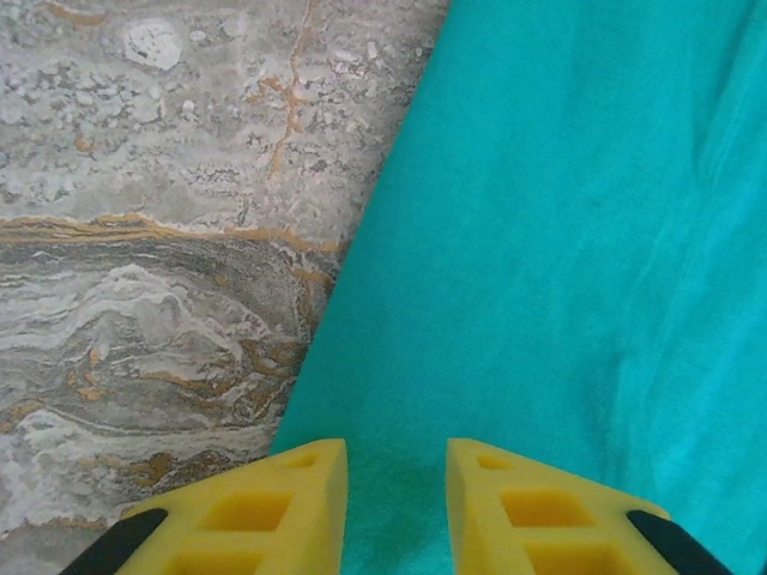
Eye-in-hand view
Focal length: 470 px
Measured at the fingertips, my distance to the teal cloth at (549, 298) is 5.2 cm.
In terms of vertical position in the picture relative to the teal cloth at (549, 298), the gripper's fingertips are further down.
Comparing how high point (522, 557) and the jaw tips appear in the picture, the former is lower.
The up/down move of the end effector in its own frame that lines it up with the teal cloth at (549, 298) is 2.2 cm up.
